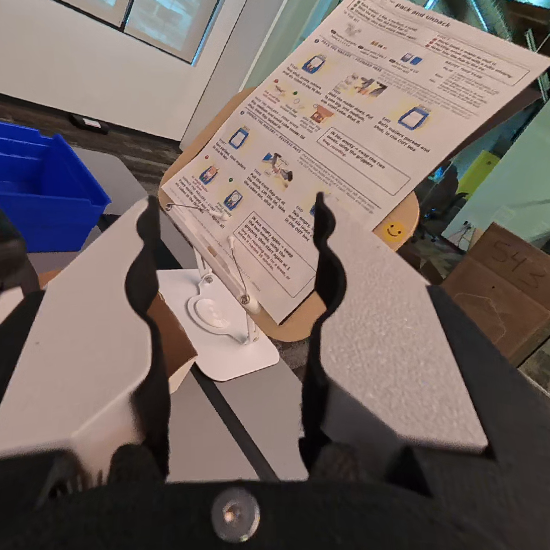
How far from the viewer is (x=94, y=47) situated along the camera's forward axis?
2.702 metres

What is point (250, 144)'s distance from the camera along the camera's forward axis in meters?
0.550

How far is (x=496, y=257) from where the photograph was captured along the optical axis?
98.55 inches

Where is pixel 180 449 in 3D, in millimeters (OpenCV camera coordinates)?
(-104, 181, 451)

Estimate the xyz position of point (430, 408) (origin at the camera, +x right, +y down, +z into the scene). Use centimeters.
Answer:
(2.5, 2.1, 7.2)

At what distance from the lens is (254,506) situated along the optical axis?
0.055 meters

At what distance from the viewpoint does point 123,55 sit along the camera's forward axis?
2.880 m

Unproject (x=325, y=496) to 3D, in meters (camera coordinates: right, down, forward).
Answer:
(0.006, 0.028, 0.056)

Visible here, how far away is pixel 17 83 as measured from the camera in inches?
100.18

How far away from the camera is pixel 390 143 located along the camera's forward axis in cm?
47.6

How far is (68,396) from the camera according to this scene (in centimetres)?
6.8

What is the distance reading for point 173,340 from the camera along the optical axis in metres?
0.387
